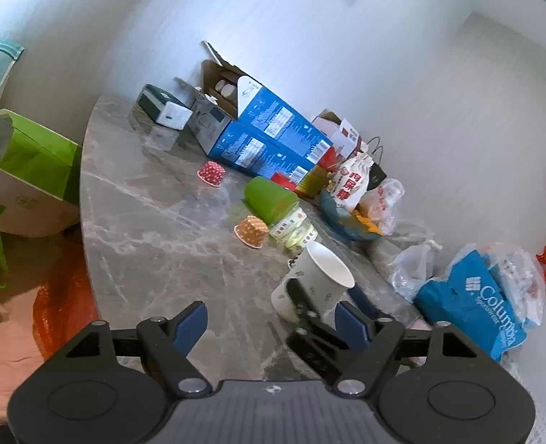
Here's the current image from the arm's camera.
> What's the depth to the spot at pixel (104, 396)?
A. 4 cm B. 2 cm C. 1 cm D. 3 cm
A
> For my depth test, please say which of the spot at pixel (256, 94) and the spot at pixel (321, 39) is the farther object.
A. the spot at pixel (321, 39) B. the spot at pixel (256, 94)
A
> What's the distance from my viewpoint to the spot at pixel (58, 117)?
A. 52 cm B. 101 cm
A
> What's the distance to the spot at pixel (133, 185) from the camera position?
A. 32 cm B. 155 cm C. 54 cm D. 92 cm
A
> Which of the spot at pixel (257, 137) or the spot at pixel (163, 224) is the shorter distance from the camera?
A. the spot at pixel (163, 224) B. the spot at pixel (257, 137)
A
